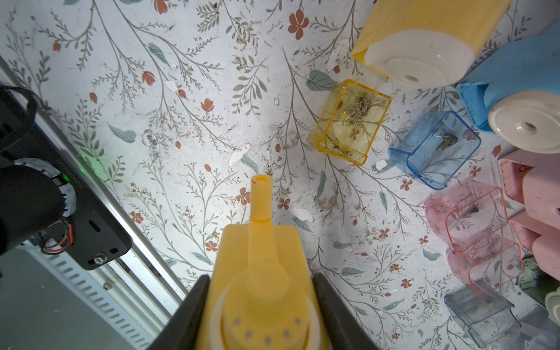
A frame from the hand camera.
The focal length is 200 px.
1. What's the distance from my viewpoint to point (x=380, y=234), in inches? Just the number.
9.5
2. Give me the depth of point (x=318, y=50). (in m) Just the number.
0.176
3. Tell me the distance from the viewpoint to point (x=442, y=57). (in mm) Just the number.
104
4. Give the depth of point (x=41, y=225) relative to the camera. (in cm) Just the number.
18.1
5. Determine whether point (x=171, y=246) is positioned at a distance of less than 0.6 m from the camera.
Yes
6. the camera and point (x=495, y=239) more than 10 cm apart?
Yes
